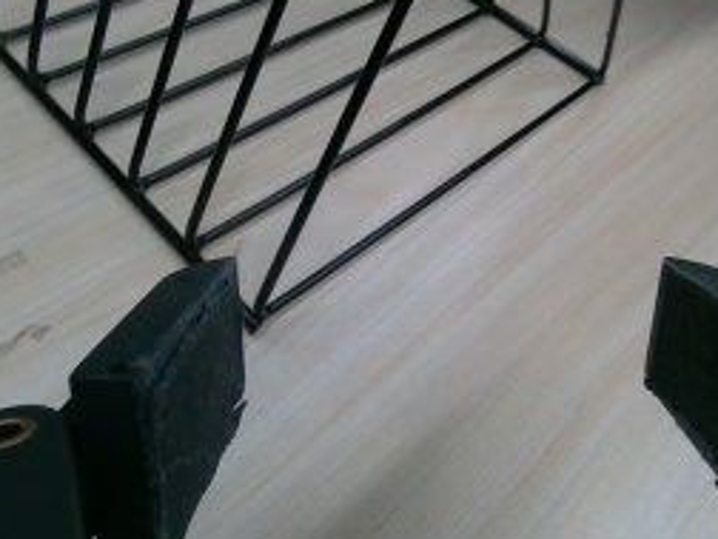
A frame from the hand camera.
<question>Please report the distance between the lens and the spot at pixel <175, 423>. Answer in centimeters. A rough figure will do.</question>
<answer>7 cm.</answer>
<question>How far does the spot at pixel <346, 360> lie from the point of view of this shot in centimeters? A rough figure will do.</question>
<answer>18 cm.</answer>
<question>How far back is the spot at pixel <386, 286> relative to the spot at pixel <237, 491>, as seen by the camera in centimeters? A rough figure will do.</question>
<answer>4 cm.</answer>
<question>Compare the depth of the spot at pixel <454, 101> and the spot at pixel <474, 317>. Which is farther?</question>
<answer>The spot at pixel <454, 101>.</answer>
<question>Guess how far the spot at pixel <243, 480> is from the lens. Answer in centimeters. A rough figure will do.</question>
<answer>16 cm.</answer>
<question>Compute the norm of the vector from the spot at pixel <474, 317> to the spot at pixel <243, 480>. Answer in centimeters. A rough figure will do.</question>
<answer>8 cm.</answer>
